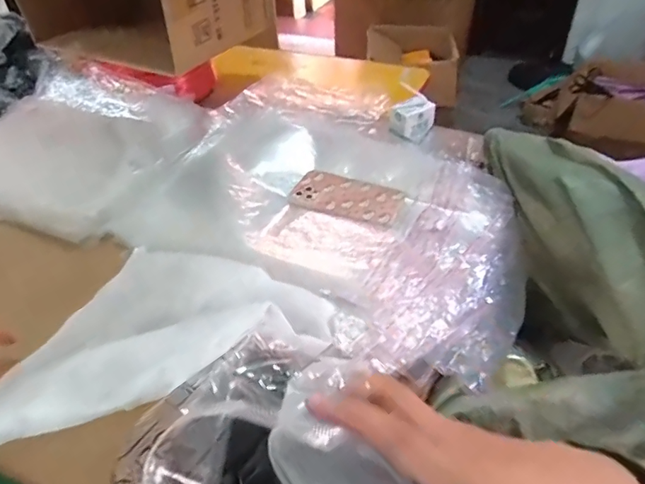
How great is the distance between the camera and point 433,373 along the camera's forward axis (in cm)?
51.5

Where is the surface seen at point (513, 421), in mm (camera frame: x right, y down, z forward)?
(196, 184, 490)

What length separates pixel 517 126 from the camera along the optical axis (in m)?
1.948

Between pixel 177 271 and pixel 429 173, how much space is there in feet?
1.194

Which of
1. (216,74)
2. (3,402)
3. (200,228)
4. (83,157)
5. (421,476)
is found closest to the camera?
(421,476)

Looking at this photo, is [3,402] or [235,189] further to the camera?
[235,189]

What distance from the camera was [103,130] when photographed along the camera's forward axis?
849 millimetres

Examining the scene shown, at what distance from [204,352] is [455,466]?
0.202m

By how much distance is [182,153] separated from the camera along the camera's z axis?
0.790m

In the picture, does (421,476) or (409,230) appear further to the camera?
(409,230)

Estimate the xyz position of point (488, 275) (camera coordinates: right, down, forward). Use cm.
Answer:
(20.9, 4.2, 60.3)

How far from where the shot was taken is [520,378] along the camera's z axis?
28.81 inches

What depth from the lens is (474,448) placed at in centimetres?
24.8

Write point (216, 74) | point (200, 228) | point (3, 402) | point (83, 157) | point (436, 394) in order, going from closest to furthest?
point (3, 402), point (436, 394), point (200, 228), point (83, 157), point (216, 74)

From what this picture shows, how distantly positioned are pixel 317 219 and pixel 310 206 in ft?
0.136

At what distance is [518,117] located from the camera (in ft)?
6.280

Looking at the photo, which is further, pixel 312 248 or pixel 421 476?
pixel 312 248

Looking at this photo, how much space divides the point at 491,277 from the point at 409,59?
1.656m

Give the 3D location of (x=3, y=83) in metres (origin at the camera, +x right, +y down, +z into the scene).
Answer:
(-1.357, -0.675, 2.031)

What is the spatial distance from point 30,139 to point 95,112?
4.84 inches

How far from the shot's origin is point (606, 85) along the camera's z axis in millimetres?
1440

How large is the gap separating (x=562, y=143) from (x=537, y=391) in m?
0.382

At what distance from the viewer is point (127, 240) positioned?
68.4 centimetres
